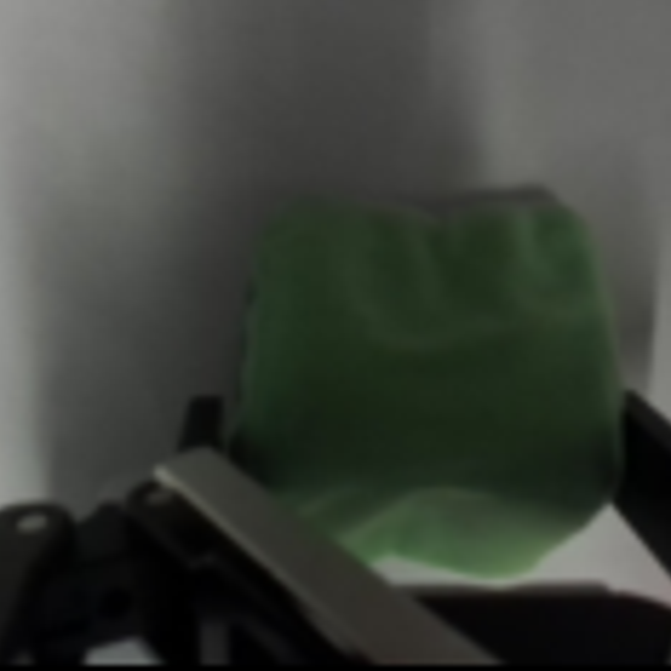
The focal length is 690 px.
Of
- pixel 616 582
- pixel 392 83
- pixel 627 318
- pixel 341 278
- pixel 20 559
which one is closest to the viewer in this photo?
pixel 20 559

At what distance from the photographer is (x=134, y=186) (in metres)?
0.16

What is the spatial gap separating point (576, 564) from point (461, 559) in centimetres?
7.1

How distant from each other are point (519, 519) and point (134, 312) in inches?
3.83

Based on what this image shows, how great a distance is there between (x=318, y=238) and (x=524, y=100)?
2.55 inches

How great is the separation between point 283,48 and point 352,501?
0.10 metres

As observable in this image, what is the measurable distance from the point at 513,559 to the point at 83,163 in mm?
128

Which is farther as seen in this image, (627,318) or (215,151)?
(627,318)

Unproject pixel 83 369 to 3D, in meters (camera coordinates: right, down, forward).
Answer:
(-0.063, 0.009, 0.167)

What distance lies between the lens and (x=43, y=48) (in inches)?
5.77

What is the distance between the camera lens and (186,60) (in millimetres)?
152

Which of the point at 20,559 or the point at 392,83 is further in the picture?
the point at 392,83

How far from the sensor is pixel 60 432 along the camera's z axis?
0.17 metres

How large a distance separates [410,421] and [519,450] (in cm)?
2.1

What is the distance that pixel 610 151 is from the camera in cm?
17.3

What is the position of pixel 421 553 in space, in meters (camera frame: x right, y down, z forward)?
(0.017, 0.045, 0.147)

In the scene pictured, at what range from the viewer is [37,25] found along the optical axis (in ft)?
0.48

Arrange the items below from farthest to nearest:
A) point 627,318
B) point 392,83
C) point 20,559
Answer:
point 627,318
point 392,83
point 20,559

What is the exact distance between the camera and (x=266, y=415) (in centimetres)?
13.1

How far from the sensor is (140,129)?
0.15 metres

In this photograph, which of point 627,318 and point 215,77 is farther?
point 627,318

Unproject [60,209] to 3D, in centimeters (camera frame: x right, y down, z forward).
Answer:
(-6.4, -3.0, 15.6)

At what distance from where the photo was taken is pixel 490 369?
13.7cm
